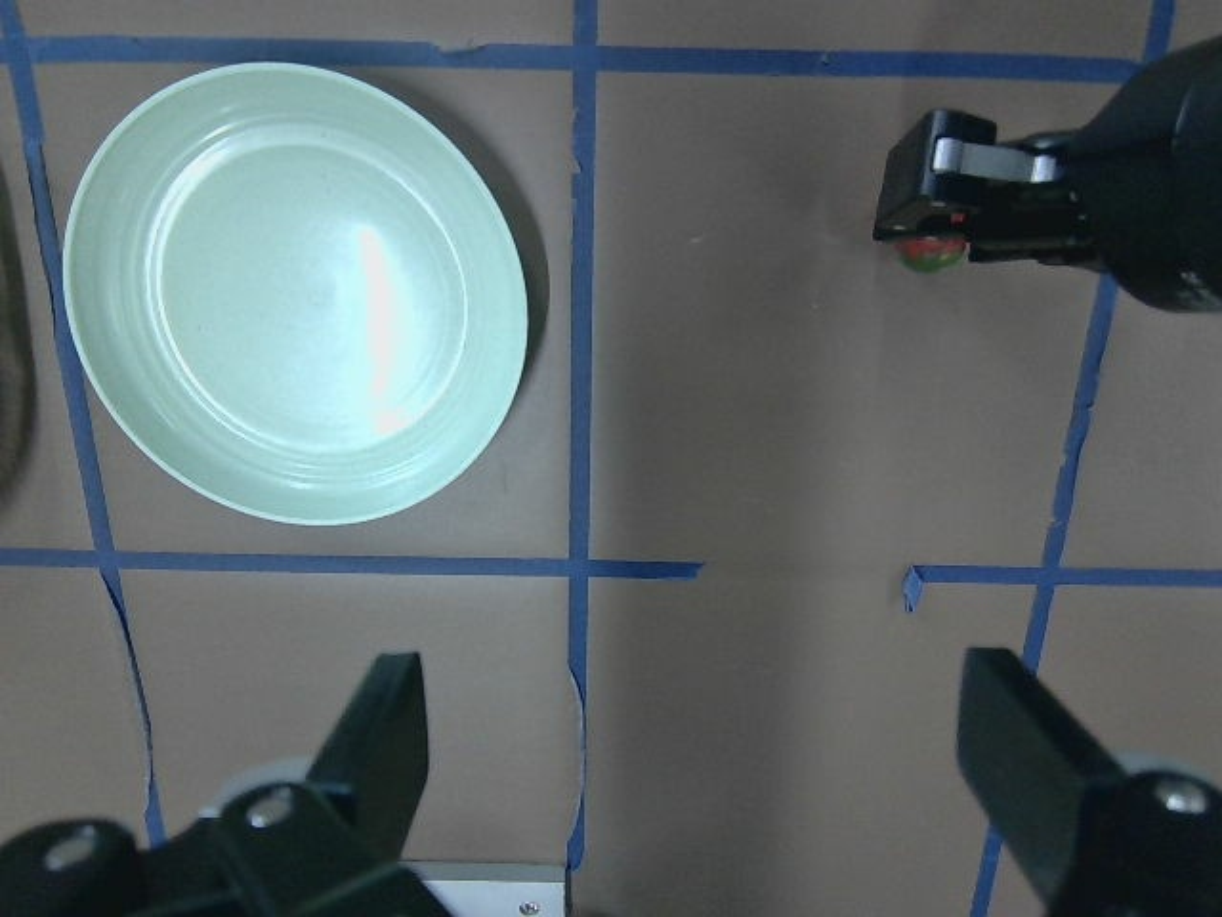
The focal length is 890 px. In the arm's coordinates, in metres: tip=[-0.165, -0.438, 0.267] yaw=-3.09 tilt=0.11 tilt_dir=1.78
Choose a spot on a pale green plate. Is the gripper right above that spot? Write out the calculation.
Pale green plate: pixel (294, 287)
Spot straight below the gripper: (652, 358)
Offset right in the image ≈ -0.159 m
Offset up in the image ≈ 0.036 m
Image right, in the arm's axes = (cos(yaw), sin(yaw)) = (cos(-3.09), sin(-3.09)) = (-0.999, -0.052)
Image up, in the arm's axes = (-sin(yaw), cos(yaw)) = (0.052, -0.999)
Move = offset right * image right + offset up * image up = -0.159 * (-0.999, -0.052) + 0.036 * (0.052, -0.999) = (0.161, -0.028) m
Goal = tip + move = (-0.165, -0.438) + (0.161, -0.028) = (-0.004, -0.466) m
Distance to move = sqrt(0.161^2 + (-0.028)^2) = 0.163 m
Lined up (within 0.02 m)? 0.163 >= 0.02, so no
